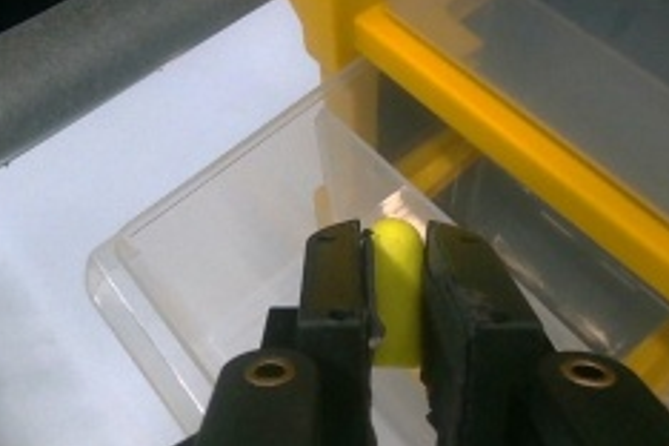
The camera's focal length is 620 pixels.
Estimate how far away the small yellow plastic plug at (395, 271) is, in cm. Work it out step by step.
Physical span ≈ 2.6 cm
Edges: (395, 218), (395, 367)
Span in pixels = 367 - 218 = 149 px
Depth = focal length × physical span / span in pixels = 620 × 2.6 / 149 = 10.8 cm
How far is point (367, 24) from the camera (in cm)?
16.2
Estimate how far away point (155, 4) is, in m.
1.22
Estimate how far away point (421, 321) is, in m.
0.10
